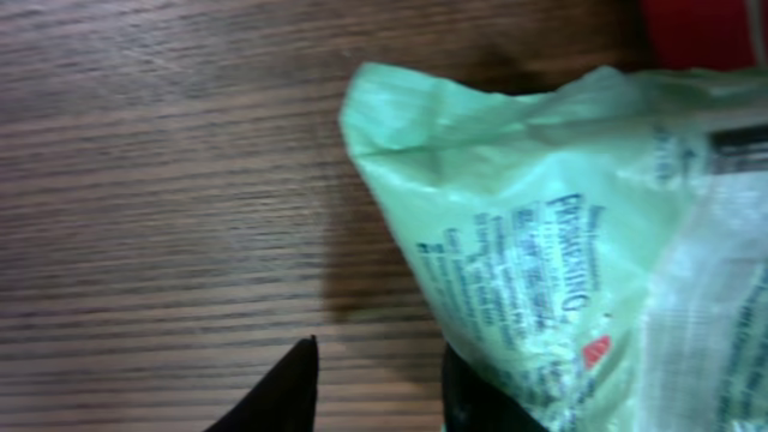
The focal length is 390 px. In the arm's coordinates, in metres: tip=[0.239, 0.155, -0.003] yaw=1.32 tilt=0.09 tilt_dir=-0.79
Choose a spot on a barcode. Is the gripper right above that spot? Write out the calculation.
Barcode: at (739, 144)
Where the gripper would land: (381, 326)
Error right in the image ≈ 0.054 m
Error up in the image ≈ 0.058 m
Image right, in the arm's axes = (cos(yaw), sin(yaw)) = (cos(1.32), sin(1.32)) = (0.248, 0.969)
Image up, in the arm's axes = (-sin(yaw), cos(yaw)) = (-0.969, 0.248)
Move = error right × image right + error up × image up = 0.054 × (0.248, 0.969) + 0.058 × (-0.969, 0.248) = (-0.043, 0.067) m
Goal = tip + move = (0.239, 0.155) + (-0.043, 0.067) = (0.196, 0.222) m
Length of the move = √((-0.043)² + 0.067²) = 0.080 m
Lined up (within 0.02 m)? 0.080 ≥ 0.02, so no
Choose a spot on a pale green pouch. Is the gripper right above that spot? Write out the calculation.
Pale green pouch: at (571, 199)
Where the gripper would land: (381, 326)
Error right in the image ≈ 0.031 m
Error up in the image ≈ 0.050 m
Image right, in the arm's axes = (cos(yaw), sin(yaw)) = (cos(1.32), sin(1.32)) = (0.248, 0.969)
Image up, in the arm's axes = (-sin(yaw), cos(yaw)) = (-0.969, 0.248)
Move = error right × image right + error up × image up = 0.031 × (0.248, 0.969) + 0.050 × (-0.969, 0.248) = (-0.041, 0.042) m
Goal = tip + move = (0.239, 0.155) + (-0.041, 0.042) = (0.198, 0.197) m
Length of the move = √((-0.041)² + 0.042²) = 0.059 m
Lined up (within 0.02 m)? 0.059 ≥ 0.02, so no
